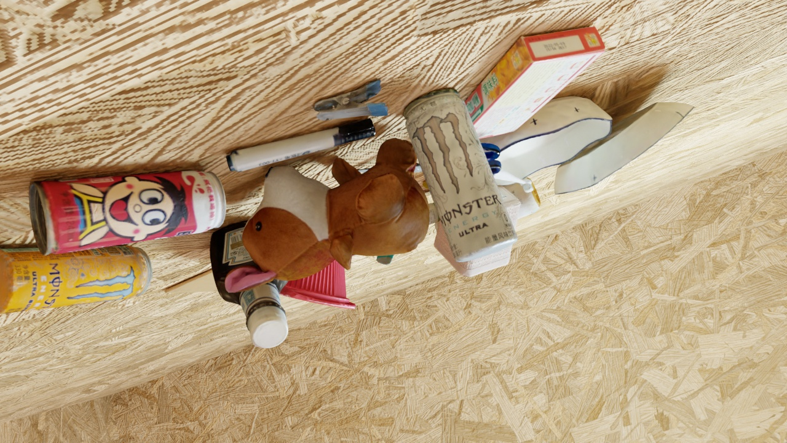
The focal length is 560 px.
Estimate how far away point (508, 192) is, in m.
0.98
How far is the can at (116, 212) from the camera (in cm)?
44.3
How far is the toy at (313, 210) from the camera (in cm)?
54.4
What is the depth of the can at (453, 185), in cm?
50.2
